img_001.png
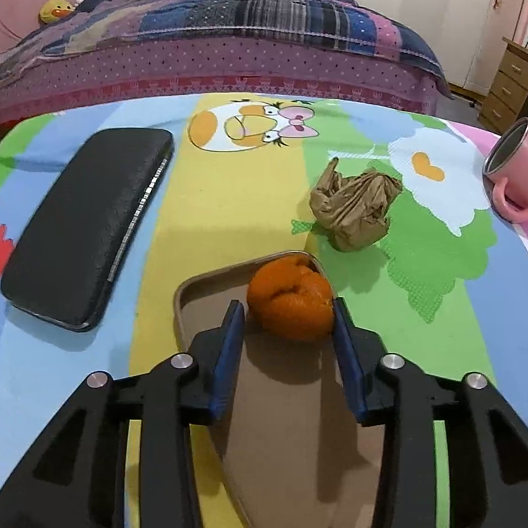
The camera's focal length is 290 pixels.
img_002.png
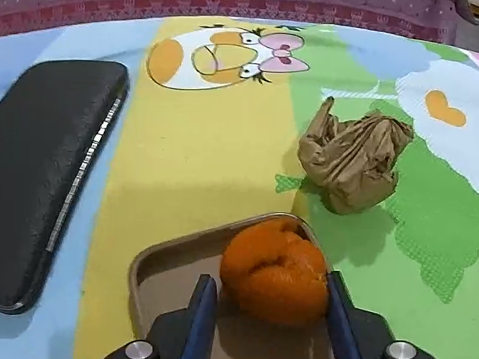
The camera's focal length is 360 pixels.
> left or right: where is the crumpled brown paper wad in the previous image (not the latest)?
right
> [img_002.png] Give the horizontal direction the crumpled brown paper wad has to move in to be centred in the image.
left
